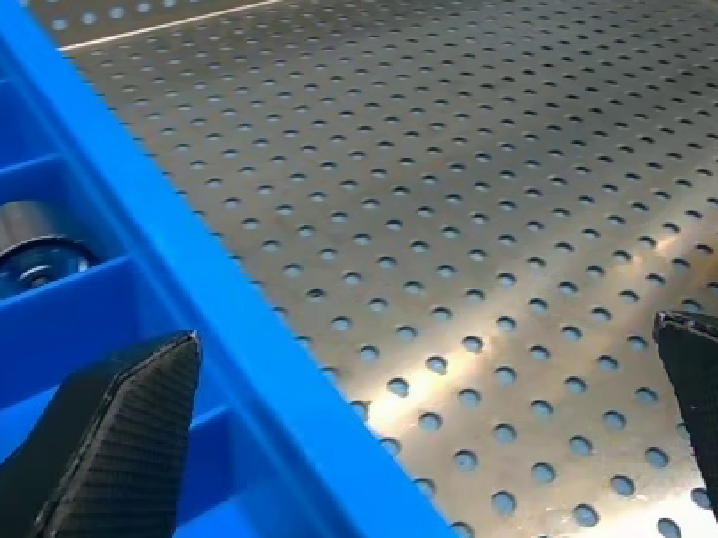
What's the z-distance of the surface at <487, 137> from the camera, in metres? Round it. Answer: 0.32 metres
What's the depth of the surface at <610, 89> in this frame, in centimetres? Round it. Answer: 36 centimetres
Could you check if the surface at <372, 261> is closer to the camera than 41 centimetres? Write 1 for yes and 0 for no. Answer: 1
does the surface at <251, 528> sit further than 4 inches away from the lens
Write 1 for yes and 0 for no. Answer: 1
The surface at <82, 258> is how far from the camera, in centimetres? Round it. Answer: 19 centimetres
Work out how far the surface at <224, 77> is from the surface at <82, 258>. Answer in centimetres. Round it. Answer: 18 centimetres
